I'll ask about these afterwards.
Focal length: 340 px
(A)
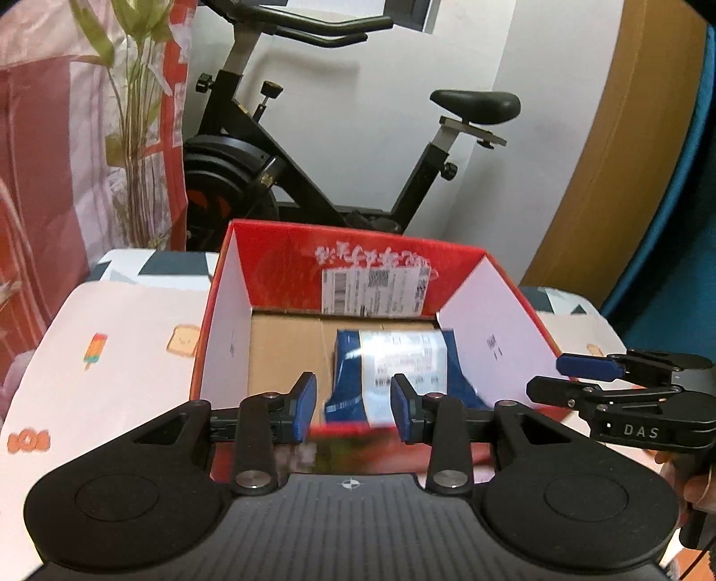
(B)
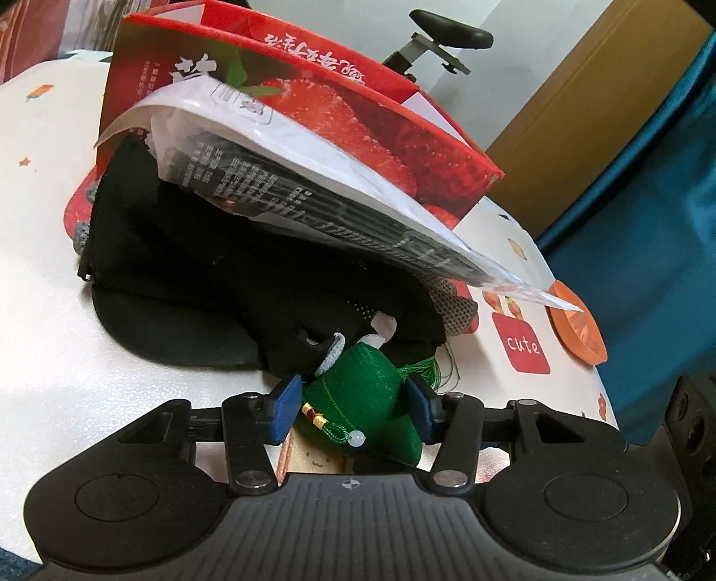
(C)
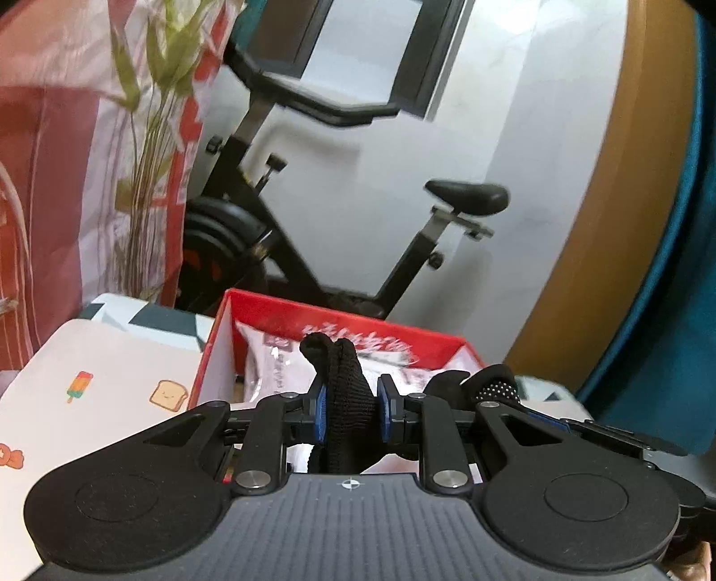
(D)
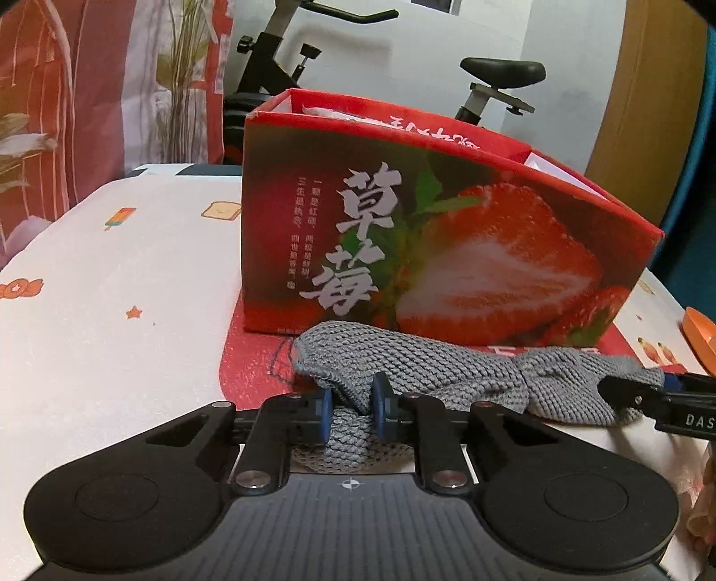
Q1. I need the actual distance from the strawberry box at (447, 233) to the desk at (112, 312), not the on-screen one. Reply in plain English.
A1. Approximately 21.3 centimeters.

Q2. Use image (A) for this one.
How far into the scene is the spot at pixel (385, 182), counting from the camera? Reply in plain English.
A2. Somewhere near 111.9 centimeters.

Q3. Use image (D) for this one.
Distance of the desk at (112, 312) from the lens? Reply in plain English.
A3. 18.0 centimeters from the camera.

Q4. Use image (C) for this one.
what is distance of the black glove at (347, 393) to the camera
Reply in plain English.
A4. 12.4 centimeters.

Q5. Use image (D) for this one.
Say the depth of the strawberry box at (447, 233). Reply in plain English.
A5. I'd say 16.2 centimeters.

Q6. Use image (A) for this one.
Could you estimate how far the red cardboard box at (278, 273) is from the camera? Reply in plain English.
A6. Estimated at 35.5 centimeters.

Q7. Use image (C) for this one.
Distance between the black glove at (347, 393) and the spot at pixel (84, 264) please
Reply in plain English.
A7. It's about 45.8 centimeters.

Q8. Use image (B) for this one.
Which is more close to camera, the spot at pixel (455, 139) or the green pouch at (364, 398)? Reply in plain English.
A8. Closer: the green pouch at (364, 398)

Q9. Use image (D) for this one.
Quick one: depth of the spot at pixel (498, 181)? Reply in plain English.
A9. I'd say 14.5 centimeters.

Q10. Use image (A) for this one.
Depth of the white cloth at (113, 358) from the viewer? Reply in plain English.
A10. It's roughly 29.4 centimeters from the lens.

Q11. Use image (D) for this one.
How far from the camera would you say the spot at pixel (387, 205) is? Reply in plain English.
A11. Looks like 15.1 centimeters.

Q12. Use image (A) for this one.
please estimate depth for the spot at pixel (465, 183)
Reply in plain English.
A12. Roughly 113.2 centimeters from the viewpoint.

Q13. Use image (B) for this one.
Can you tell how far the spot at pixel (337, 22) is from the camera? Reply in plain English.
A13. Approximately 82.3 centimeters.

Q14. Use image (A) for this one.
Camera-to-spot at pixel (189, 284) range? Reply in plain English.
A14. 41.3 centimeters or so.

